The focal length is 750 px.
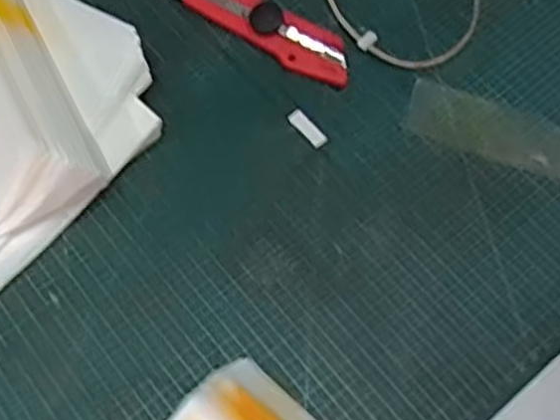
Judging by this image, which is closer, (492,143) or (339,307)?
(339,307)

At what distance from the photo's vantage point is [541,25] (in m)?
0.511

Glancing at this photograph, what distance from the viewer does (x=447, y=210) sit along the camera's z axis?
1.475ft

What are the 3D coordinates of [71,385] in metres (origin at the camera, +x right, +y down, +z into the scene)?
(-0.112, 0.094, 0.400)

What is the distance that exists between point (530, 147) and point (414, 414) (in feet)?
0.598

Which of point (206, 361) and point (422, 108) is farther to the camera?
point (422, 108)

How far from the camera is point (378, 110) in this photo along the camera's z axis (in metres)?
0.477

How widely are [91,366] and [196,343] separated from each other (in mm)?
58

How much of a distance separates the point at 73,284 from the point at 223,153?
0.119 metres

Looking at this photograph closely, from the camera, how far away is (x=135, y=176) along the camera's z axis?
45.2cm

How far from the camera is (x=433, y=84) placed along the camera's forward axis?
489 mm

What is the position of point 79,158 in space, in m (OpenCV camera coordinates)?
(-0.109, -0.028, 0.402)

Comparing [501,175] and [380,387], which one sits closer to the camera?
[380,387]

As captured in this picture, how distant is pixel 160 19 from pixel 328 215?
0.180 m

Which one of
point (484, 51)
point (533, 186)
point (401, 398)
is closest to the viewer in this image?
point (401, 398)

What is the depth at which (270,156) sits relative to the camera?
1.517 ft

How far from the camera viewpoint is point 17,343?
40.8 cm

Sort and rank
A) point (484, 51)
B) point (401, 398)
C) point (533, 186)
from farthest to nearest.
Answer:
point (484, 51) → point (533, 186) → point (401, 398)

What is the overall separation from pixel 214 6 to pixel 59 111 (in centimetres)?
14.4

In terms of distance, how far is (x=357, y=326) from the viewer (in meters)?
0.417

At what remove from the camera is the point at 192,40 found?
0.494 metres

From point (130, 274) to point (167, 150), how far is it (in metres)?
0.082

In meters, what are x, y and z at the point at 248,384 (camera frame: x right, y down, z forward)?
(-0.016, 0.090, 0.388)
